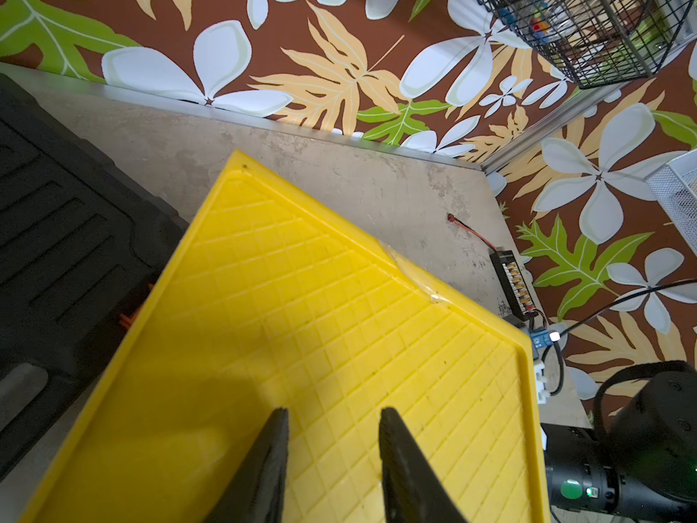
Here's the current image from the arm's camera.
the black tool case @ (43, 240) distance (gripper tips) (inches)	8.8
